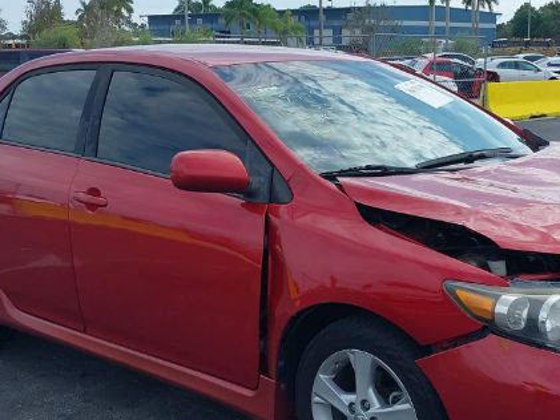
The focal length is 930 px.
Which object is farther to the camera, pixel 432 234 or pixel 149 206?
pixel 149 206

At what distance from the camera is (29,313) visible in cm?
470

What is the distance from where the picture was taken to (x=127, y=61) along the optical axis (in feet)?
14.2

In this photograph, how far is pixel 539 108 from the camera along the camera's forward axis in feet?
74.0

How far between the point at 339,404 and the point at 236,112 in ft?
4.09

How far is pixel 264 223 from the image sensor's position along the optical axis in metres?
3.48

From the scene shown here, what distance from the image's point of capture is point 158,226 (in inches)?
151

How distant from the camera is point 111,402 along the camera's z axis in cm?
446

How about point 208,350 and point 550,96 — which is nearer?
point 208,350

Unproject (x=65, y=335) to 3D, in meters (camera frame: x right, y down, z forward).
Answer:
(-1.01, 0.60, 4.49)

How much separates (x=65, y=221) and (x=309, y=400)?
1564 mm

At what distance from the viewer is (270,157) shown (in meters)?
3.58

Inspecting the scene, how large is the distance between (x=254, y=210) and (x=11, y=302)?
6.07ft

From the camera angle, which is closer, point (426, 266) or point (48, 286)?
point (426, 266)

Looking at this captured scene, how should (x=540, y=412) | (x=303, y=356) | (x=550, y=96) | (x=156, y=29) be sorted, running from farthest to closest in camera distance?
(x=156, y=29) → (x=550, y=96) → (x=303, y=356) → (x=540, y=412)

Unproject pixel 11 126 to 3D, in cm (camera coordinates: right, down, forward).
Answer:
(-136, -42, 488)

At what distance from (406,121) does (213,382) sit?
4.74 feet

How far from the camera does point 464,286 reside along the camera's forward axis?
2.92m

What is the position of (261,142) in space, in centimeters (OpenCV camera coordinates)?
(-7, -26, 363)

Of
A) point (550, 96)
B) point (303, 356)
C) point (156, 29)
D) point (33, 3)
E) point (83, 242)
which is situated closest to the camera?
point (303, 356)

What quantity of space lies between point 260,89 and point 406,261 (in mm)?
1225

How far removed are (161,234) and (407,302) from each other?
1.23 metres

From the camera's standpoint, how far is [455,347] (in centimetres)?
290
